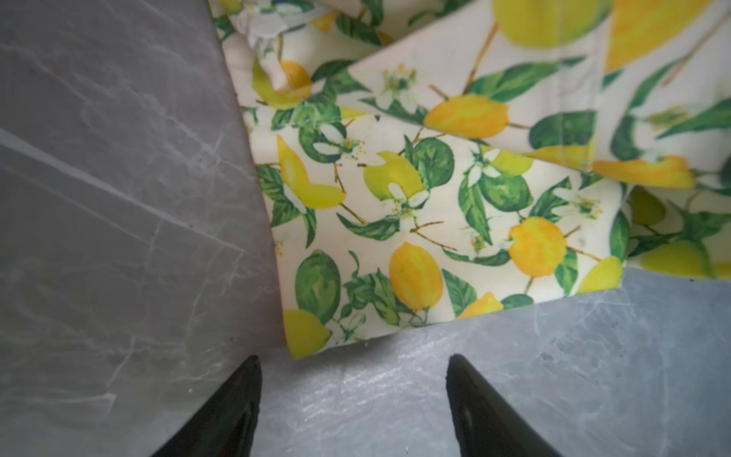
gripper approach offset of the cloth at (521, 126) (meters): 0.020
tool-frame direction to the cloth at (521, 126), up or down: up
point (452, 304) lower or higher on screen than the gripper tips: higher
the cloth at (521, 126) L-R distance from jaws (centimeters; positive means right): 5.0
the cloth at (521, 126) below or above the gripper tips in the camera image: above
